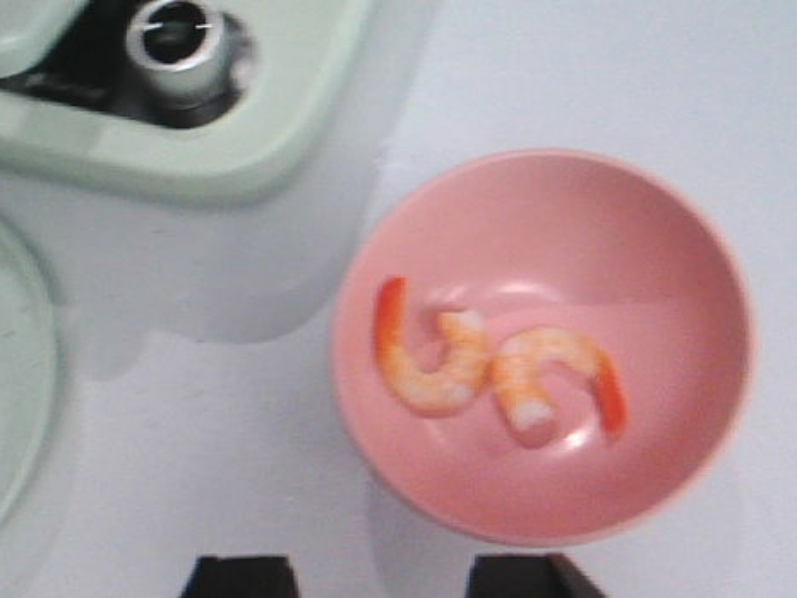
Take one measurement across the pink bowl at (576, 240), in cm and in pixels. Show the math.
Real size ≈ 13.1 cm
Edge pixels: (399, 205), (681, 487)
Size in the image = √((681 − 399)² + (487 − 205)²) = 399 px
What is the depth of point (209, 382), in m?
0.344
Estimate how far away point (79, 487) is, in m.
0.336
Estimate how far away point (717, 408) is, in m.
0.272
